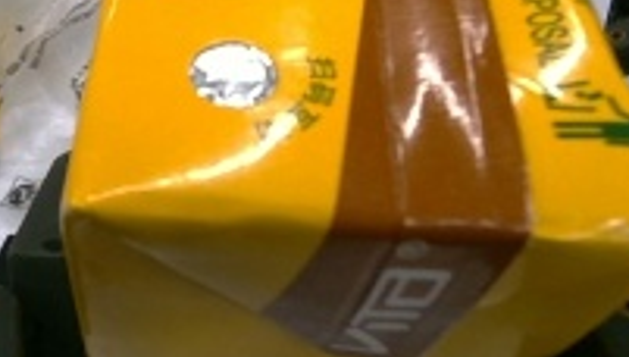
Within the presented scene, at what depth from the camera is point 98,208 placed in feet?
0.14

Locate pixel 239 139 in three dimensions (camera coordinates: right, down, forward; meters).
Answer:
(-0.005, -0.003, 0.046)

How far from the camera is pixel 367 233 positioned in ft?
0.15

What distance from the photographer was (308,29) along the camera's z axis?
52 mm

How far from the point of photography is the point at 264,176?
0.146 feet

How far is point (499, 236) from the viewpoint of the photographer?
4.6 cm

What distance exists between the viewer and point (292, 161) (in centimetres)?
4.6

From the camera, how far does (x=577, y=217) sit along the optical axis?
0.05 metres

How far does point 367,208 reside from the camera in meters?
0.04

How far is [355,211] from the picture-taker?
4.5 centimetres
